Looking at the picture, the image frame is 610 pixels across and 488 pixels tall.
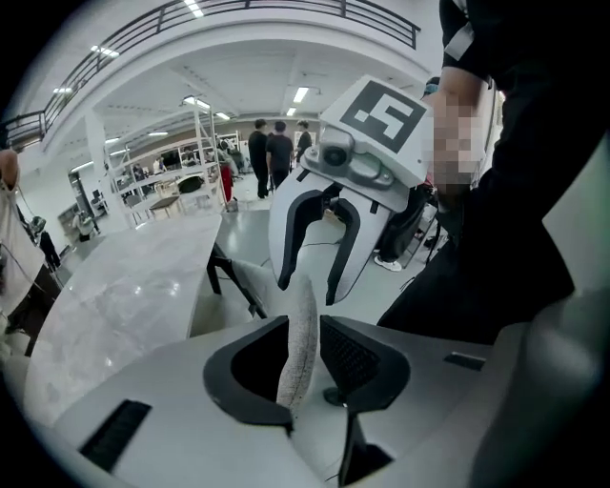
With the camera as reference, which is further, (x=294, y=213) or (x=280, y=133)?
(x=280, y=133)

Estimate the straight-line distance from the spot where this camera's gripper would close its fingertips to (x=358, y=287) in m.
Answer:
1.135

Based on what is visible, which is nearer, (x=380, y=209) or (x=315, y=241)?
(x=380, y=209)

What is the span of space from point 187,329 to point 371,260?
4.851ft

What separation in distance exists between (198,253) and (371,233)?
0.358 metres

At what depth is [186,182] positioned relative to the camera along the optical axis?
1.886 metres

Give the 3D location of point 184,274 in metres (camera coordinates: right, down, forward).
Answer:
(-0.248, 0.061, 0.243)

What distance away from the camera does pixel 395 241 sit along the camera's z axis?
43.84 inches

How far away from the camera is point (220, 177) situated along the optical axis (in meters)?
2.230

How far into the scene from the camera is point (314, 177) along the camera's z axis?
13.1 cm

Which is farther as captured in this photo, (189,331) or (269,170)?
(269,170)

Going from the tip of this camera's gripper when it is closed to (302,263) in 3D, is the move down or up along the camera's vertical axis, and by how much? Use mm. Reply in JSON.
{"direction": "down", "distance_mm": 115}

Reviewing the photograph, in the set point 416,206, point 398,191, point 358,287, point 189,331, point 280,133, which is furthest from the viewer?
point 280,133

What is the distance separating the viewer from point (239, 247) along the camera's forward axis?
1.480 m

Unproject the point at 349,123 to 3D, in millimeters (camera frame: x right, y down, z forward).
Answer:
(40, -110, 103)

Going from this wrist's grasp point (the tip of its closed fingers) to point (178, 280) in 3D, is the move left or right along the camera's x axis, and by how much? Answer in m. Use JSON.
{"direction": "left", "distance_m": 0.261}

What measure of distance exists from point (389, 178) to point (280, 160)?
275.8 cm

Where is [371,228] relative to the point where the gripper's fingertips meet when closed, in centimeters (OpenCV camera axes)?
(5.2, -6.9, 1.2)

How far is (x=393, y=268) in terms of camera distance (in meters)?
1.267

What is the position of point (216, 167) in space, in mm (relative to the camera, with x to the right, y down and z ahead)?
(-1522, -1358, 2093)

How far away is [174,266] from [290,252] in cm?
30.9

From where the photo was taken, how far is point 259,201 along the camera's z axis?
3.190 m

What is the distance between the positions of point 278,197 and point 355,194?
0.239 ft

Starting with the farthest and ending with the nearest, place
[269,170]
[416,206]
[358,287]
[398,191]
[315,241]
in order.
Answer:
[269,170]
[315,241]
[358,287]
[416,206]
[398,191]

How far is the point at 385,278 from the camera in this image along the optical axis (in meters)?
1.195

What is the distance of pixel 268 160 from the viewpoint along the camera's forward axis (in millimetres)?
2414

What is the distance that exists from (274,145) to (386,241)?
235.1 centimetres
